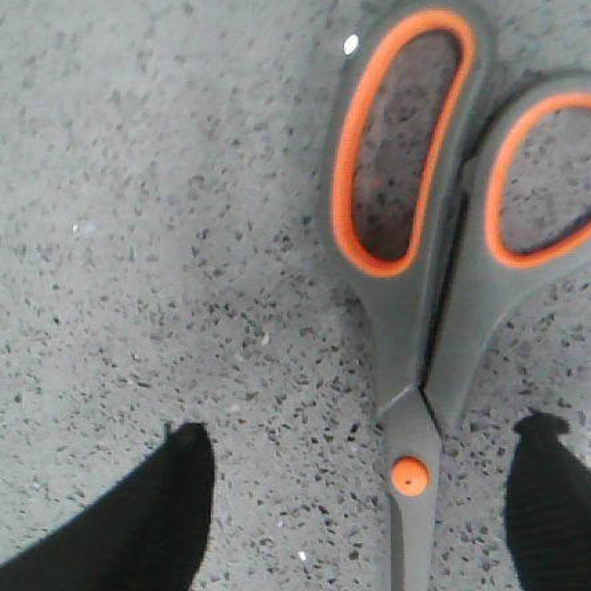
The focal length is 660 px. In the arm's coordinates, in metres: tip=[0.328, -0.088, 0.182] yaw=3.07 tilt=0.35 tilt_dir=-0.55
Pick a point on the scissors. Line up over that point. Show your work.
Scissors: pixel (435, 299)
Spot straight below the gripper: (427, 375)
Offset right in the image ≈ 0.001 m
Offset up in the image ≈ 0.020 m
Image right, in the arm's axes = (cos(yaw), sin(yaw)) = (cos(3.07), sin(3.07)) = (-0.997, 0.072)
Image up, in the arm's axes = (-sin(yaw), cos(yaw)) = (-0.072, -0.997)
Move = offset right × image right + offset up × image up = 0.001 × (-0.997, 0.072) + 0.020 × (-0.072, -0.997) = (-0.002, -0.020) m
Goal = tip + move = (0.328, -0.088) + (-0.002, -0.020) = (0.326, -0.108) m
Distance to move = √((-0.002)² + (-0.020)²) = 0.02010 m
Already lined up (within 0.02 m)? 0.02010 ≥ 0.02, so no
